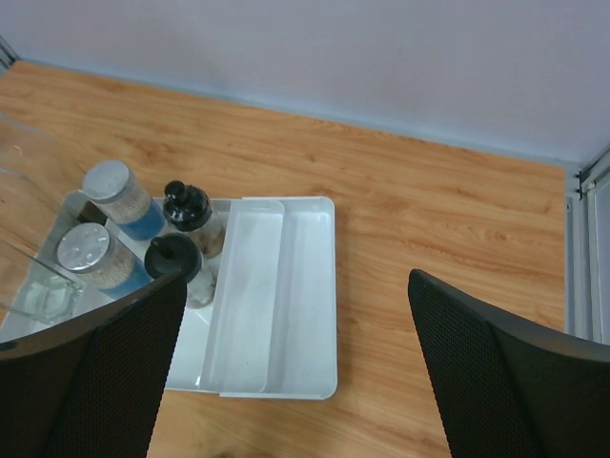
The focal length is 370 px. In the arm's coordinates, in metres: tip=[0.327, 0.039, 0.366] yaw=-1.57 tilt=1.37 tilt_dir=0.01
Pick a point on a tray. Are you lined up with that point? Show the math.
Tray: at (263, 343)
Where the gripper would land if lowered vertically: (315, 382)
Gap right in the image: about -0.067 m
Gap up in the image: about 0.048 m
Image right, in the arm's axes = (cos(yaw), sin(yaw)) = (cos(-1.57), sin(-1.57)) = (0.001, -1.000)
Image up, in the arm's axes = (-sin(yaw), cos(yaw)) = (1.000, 0.001)
Move = gap right * image right + gap up * image up = -0.067 * (0.001, -1.000) + 0.048 * (1.000, 0.001) = (0.048, 0.067) m
New position = tip + move = (0.327, 0.039) + (0.048, 0.067) = (0.375, 0.106) m
Distance to move = sqrt(0.048^2 + 0.067^2) = 0.082 m
Lined up (within 0.02 m)? 0.082 >= 0.02, so no
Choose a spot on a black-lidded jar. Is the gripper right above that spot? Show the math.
Black-lidded jar: at (189, 212)
Where the gripper would land if lowered vertically: (315, 382)
Gap right in the image: about -0.149 m
Gap up in the image: about 0.180 m
Image right, in the arm's axes = (cos(yaw), sin(yaw)) = (cos(-1.57), sin(-1.57)) = (0.001, -1.000)
Image up, in the arm's axes = (-sin(yaw), cos(yaw)) = (1.000, 0.001)
Move = gap right * image right + gap up * image up = -0.149 * (0.001, -1.000) + 0.180 * (1.000, 0.001) = (0.180, 0.149) m
New position = tip + move = (0.327, 0.039) + (0.180, 0.149) = (0.507, 0.188) m
Distance to move = sqrt(0.180^2 + 0.149^2) = 0.234 m
Lined up (within 0.02 m)? 0.234 >= 0.02, so no
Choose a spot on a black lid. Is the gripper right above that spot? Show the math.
Black lid: at (172, 253)
Where the gripper would land if lowered vertically: (315, 382)
Gap right in the image: about -0.160 m
Gap up in the image: about 0.126 m
Image right, in the arm's axes = (cos(yaw), sin(yaw)) = (cos(-1.57), sin(-1.57)) = (0.001, -1.000)
Image up, in the arm's axes = (-sin(yaw), cos(yaw)) = (1.000, 0.001)
Move = gap right * image right + gap up * image up = -0.160 * (0.001, -1.000) + 0.126 * (1.000, 0.001) = (0.126, 0.160) m
New position = tip + move = (0.327, 0.039) + (0.126, 0.160) = (0.453, 0.199) m
Distance to move = sqrt(0.126^2 + 0.160^2) = 0.204 m
Lined up (within 0.02 m)? 0.204 >= 0.02, so no
